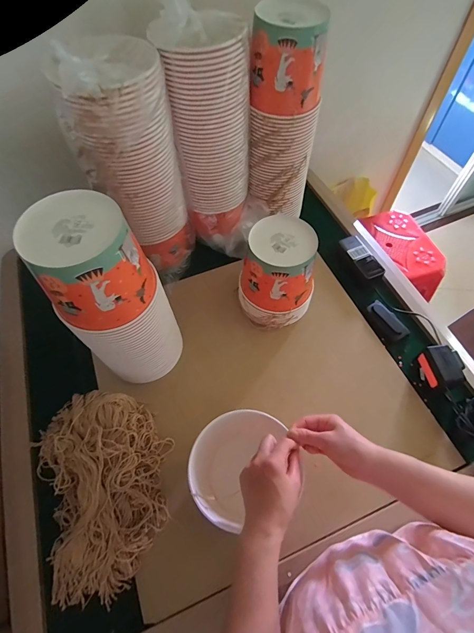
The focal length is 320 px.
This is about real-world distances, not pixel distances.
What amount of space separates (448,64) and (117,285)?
1.333m

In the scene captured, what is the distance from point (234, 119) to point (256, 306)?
35.7cm

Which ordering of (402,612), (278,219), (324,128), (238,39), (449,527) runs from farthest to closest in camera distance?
(324,128) > (278,219) > (238,39) > (449,527) > (402,612)

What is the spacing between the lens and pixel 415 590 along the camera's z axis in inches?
11.30

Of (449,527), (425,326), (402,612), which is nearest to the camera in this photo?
(402,612)

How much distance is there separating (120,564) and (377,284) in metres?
0.743

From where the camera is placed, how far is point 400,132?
1.250 metres

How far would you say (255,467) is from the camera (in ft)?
1.373

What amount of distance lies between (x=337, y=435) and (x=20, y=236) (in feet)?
1.543

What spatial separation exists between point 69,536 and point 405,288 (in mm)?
833

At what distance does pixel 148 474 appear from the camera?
570 millimetres

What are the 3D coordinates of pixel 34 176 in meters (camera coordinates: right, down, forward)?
(-0.521, -0.361, 0.828)

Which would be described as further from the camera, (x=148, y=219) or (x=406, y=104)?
(x=406, y=104)

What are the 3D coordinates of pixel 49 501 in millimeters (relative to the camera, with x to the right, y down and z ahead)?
(-341, 337, 587)

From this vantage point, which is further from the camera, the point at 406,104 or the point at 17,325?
the point at 406,104

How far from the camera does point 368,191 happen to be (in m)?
1.212

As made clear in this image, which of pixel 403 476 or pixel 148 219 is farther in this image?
pixel 148 219

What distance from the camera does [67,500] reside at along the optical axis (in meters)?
0.553

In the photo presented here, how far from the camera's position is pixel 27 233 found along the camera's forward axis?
0.388 metres

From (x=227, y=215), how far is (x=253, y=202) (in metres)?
0.099

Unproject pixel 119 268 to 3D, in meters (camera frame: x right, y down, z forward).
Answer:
(-0.150, -0.061, 0.412)

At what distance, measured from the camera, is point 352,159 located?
137.2 centimetres

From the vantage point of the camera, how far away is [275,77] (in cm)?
58.3
